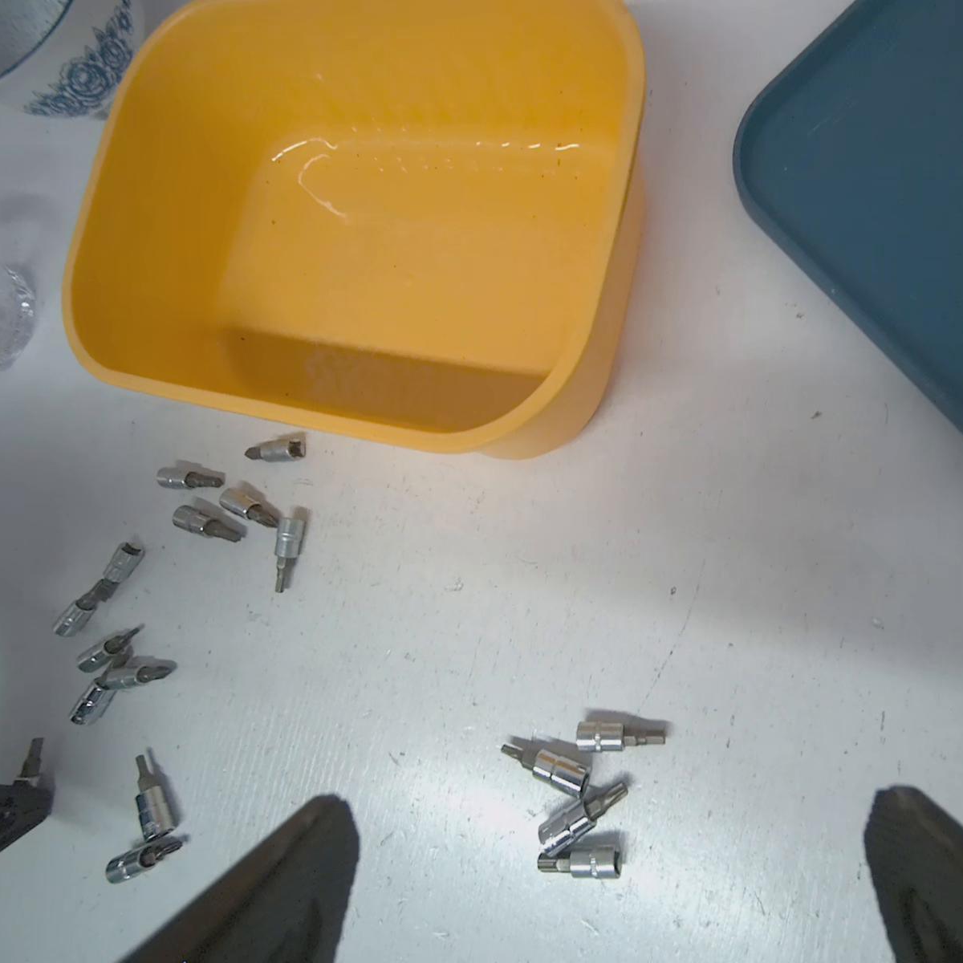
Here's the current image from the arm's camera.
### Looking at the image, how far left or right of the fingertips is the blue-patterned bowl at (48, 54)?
0.279 metres to the left.

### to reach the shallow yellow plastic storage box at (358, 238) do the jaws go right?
No.

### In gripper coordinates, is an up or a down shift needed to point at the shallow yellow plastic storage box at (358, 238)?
Up.

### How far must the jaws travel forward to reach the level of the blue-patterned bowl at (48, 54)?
Approx. 0.291 metres.

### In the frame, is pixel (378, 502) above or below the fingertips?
Above.

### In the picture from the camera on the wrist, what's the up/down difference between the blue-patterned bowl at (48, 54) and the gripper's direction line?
0.156 metres up.

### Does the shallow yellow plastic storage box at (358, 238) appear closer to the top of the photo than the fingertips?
Yes.

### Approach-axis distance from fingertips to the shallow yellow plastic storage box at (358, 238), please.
Approx. 0.235 metres.

